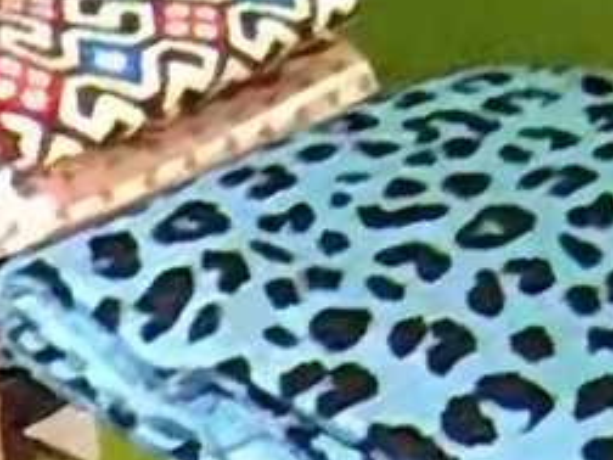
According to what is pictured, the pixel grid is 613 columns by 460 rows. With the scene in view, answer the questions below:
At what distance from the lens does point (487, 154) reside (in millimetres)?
585

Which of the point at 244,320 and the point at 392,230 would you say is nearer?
the point at 244,320

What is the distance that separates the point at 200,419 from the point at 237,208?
96mm

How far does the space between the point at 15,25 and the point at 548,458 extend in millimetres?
218

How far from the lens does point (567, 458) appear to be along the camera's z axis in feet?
1.42

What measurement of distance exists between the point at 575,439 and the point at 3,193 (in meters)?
0.19

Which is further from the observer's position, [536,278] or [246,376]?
[536,278]

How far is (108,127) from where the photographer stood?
1.694 feet

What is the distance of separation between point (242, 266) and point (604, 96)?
202 mm

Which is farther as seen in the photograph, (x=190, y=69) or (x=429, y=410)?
(x=190, y=69)

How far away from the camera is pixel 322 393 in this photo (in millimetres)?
443

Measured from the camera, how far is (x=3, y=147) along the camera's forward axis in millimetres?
506

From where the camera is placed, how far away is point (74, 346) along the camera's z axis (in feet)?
1.55

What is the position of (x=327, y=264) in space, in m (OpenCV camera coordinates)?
(0.006, 0.010, 0.499)

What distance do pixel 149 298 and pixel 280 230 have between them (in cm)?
5.8

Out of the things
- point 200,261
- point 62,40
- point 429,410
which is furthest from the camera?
point 62,40

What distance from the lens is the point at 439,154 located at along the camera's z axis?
0.58 metres

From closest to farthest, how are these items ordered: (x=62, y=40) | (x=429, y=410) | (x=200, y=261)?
(x=429, y=410) → (x=200, y=261) → (x=62, y=40)

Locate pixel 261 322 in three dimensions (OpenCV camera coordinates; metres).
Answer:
(-0.012, 0.025, 0.466)

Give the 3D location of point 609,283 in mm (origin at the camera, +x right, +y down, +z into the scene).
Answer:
(89, 16, 512)

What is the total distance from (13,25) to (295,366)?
15.8 cm

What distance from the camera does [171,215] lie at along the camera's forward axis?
1.701ft

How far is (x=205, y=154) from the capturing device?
22.33 inches
